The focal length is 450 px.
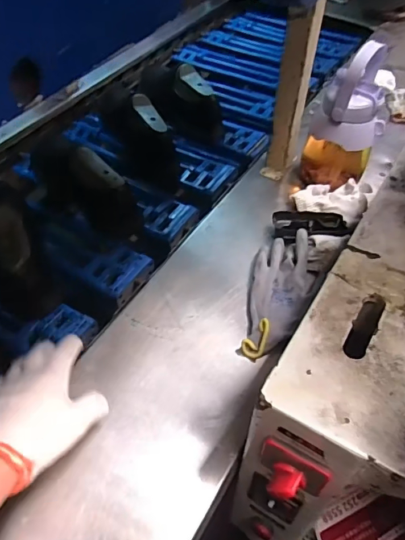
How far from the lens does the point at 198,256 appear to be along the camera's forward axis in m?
0.68

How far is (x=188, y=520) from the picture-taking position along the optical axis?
1.480ft

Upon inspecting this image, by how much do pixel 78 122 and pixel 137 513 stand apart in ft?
2.58

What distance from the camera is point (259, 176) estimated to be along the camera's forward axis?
0.82 m

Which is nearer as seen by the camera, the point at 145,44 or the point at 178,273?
the point at 178,273

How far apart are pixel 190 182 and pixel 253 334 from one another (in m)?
0.37

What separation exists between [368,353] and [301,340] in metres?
0.06

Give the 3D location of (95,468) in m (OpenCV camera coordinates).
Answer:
(-0.115, 0.213, 0.473)

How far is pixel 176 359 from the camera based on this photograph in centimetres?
57.0

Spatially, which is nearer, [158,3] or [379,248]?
[158,3]

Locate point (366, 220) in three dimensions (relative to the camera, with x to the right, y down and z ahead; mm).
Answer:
(188, -56, 523)

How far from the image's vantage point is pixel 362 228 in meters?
0.51

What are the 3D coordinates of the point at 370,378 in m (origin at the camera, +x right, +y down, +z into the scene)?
(0.142, 0.092, 0.383)

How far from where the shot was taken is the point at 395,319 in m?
0.43

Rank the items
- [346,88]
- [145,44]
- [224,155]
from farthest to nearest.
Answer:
[145,44]
[224,155]
[346,88]

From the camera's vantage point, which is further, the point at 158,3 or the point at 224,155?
the point at 224,155

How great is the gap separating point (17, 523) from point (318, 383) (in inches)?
12.90

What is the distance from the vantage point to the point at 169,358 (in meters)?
0.57

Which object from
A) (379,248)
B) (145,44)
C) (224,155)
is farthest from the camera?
(145,44)

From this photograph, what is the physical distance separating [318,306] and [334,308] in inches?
0.59

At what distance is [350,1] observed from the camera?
1487 millimetres

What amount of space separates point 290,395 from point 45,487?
0.924 ft

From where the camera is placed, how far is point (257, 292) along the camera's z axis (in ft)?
2.03
